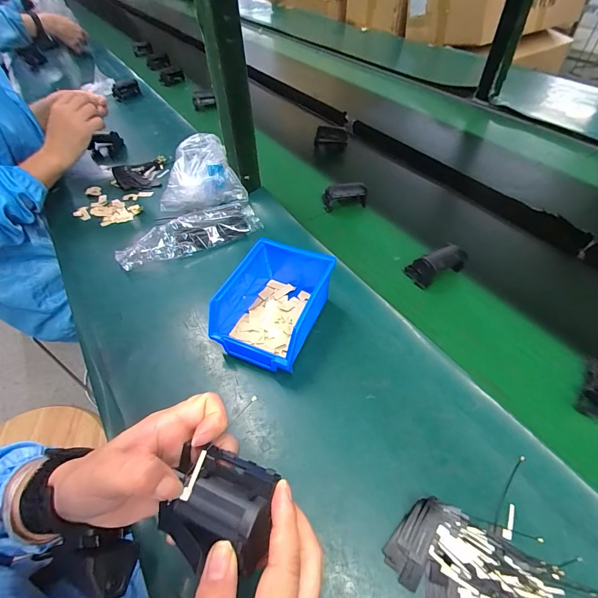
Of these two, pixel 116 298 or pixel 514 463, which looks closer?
pixel 514 463

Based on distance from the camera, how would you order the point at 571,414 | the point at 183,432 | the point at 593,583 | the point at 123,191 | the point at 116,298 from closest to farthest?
the point at 183,432 < the point at 593,583 < the point at 571,414 < the point at 116,298 < the point at 123,191

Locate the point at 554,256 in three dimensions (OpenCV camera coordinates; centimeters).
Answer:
(40.0, -6.7, 54.5)

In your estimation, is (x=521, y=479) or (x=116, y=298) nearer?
(x=521, y=479)

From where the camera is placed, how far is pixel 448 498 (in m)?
0.314

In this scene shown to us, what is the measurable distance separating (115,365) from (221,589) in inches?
12.62

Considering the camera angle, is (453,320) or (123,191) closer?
(453,320)

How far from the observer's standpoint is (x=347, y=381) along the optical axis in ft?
1.303

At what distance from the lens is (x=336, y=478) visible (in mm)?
331

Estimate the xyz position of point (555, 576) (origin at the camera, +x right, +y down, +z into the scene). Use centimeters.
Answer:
(20.0, 21.7, 27.2)

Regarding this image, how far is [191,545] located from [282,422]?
0.182m

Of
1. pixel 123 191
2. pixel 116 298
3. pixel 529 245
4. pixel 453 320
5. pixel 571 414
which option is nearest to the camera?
pixel 571 414

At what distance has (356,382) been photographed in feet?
1.299

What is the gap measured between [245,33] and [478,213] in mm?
1341

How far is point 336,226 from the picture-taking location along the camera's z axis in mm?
589

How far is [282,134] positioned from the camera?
912 mm

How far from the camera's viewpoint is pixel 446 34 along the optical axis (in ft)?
4.330

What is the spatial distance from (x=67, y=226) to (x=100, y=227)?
6.7 cm

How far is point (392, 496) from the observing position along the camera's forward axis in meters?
0.320

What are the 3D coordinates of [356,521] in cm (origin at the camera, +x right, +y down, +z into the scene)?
(5.1, 19.8, 30.9)

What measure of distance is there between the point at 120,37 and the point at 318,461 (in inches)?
70.14

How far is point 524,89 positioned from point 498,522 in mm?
1081

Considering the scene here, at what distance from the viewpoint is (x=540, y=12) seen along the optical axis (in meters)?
1.251
